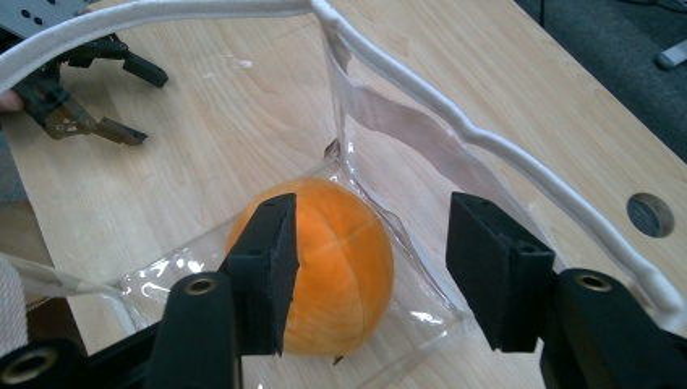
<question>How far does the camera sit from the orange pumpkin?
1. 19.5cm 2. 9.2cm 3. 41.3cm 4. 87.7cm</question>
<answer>1.</answer>
